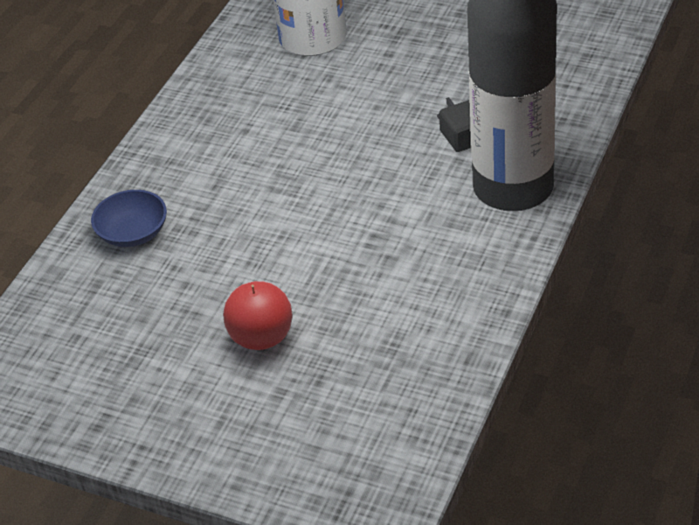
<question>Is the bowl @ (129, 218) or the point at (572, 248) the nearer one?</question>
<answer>It looks like the bowl @ (129, 218) is nearer.</answer>
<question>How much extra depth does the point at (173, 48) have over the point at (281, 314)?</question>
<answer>The point at (173, 48) is 4.9 feet farther back.</answer>
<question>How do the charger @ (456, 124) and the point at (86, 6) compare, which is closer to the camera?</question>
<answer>I'd say the charger @ (456, 124).</answer>
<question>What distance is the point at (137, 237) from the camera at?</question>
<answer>Maybe 5.2 feet.</answer>
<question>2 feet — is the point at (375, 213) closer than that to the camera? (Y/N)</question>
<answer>N</answer>
